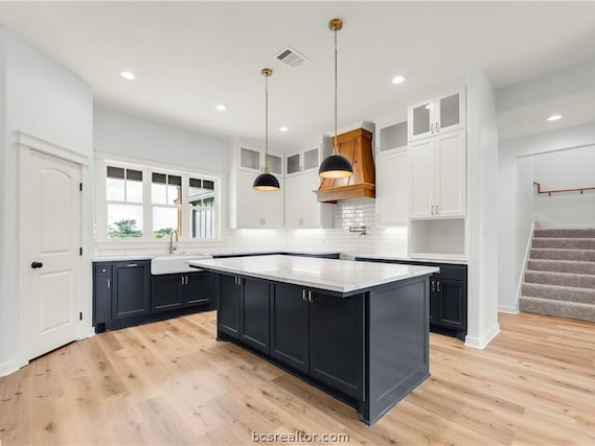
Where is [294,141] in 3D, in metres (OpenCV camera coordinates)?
(-0.06, -1.62, 5.90)

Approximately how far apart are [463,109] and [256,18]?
8.26ft

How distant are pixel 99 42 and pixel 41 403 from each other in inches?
122

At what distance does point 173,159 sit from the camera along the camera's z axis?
5088mm

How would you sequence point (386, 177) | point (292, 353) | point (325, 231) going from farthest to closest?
point (325, 231) > point (386, 177) > point (292, 353)

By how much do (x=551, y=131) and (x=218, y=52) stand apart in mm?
4829

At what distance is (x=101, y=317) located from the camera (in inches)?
149

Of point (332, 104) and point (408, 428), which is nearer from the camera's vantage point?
point (408, 428)

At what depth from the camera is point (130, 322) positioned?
160 inches

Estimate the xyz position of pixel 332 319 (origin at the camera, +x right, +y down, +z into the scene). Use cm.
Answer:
(26, 71, 217)

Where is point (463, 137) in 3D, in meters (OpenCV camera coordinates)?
(1.96, -1.01, 3.47)

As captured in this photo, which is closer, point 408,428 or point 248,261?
point 408,428

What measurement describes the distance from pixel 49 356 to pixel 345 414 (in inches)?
119

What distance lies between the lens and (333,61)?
3109 millimetres

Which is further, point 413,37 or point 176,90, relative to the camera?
point 176,90

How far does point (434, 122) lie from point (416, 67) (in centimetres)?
80

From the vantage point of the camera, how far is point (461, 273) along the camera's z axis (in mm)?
3423

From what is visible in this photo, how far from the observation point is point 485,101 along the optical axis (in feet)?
11.3

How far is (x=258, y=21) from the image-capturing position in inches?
99.7

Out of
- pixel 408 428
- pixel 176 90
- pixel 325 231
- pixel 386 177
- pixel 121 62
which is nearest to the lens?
pixel 408 428

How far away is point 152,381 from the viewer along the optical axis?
2517 mm

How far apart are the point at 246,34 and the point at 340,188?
8.87 feet

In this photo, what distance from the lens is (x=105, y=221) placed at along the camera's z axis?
438 centimetres
